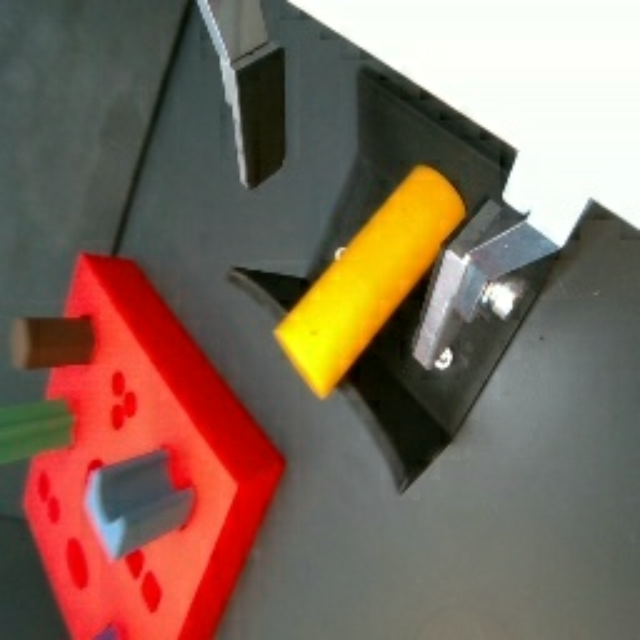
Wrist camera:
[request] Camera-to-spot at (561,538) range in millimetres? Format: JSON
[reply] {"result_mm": 189}
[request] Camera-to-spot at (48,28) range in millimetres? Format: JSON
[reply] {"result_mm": 322}
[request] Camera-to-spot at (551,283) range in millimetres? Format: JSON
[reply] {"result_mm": 191}
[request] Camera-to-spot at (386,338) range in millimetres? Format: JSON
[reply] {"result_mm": 231}
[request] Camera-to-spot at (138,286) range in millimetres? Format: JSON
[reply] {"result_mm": 356}
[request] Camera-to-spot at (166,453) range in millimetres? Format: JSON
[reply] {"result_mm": 276}
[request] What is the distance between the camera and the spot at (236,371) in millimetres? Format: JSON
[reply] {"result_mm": 309}
